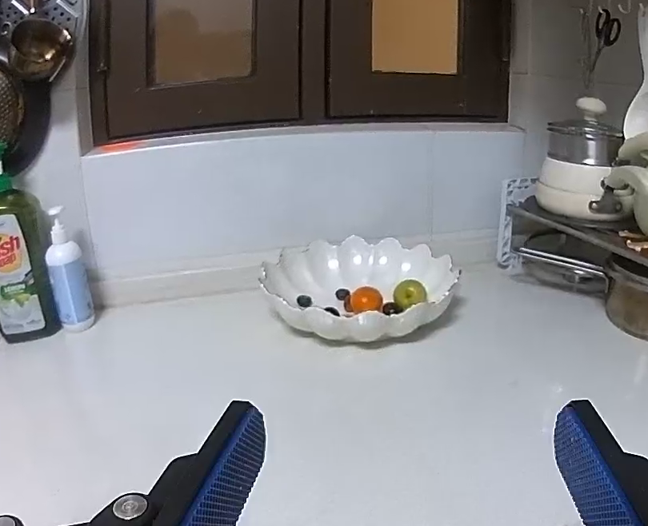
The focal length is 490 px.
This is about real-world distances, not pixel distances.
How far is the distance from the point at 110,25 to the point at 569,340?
0.864m

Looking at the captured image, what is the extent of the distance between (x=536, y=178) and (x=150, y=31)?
71.4 centimetres

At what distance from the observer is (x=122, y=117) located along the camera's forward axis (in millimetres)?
760

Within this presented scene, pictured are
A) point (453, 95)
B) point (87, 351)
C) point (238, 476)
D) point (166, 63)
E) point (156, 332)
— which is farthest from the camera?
point (453, 95)

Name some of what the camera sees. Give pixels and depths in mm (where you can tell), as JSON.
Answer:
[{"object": "green apple", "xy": [410, 293]}, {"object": "pot rack", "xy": [611, 235], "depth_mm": 617}, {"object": "orange fruit", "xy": [366, 297], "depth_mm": 680}, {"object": "white scalloped bowl", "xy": [314, 264], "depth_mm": 795}]

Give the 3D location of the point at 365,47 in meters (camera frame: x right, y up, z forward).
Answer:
(0.061, 0.374, 0.798)

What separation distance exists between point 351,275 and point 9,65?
24.95 inches

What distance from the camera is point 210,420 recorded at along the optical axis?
498mm

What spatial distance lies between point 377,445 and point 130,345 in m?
0.390

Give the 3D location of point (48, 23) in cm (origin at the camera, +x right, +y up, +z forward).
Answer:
(-42.3, 34.5, 58.4)

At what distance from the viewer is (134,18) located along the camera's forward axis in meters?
0.707

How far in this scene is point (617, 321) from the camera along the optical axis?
618mm

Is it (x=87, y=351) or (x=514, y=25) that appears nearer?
(x=87, y=351)

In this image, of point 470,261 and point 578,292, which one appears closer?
point 578,292

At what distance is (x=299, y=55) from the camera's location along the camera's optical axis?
0.786 metres

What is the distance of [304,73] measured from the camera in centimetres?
79.8

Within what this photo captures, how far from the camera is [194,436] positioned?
473mm

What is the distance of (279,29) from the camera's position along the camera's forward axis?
76.3cm
